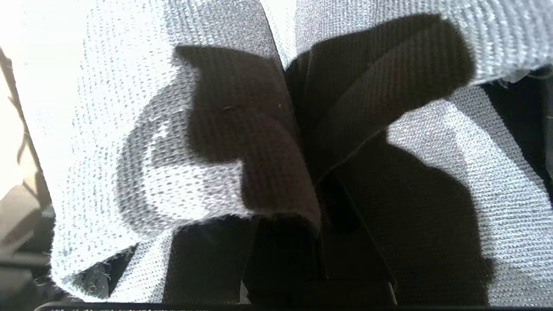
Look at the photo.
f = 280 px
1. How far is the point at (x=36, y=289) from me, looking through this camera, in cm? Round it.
30
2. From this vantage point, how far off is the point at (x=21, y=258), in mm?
334
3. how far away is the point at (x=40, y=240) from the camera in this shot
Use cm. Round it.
37
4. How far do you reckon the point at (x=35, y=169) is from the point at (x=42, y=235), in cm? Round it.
15
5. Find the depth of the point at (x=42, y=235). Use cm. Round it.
37
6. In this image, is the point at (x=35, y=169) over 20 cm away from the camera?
Yes.
